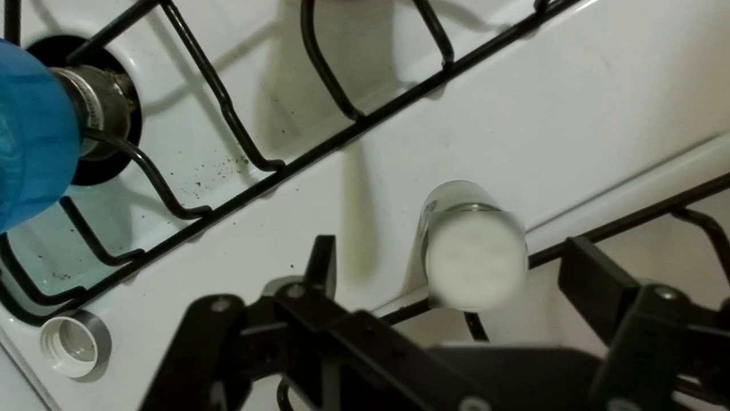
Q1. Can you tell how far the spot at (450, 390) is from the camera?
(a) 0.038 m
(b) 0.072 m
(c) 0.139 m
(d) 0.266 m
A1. b

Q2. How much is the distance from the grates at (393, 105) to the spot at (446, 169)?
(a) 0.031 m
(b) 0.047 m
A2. b

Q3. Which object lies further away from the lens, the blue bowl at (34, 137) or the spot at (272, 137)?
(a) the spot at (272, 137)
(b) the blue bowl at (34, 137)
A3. a

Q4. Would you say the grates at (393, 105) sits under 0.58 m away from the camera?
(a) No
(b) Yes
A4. b

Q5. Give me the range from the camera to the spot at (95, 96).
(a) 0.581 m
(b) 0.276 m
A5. b

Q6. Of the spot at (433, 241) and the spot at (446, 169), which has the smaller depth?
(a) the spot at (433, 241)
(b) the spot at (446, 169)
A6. a

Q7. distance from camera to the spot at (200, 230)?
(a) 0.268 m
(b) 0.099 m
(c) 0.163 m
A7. a

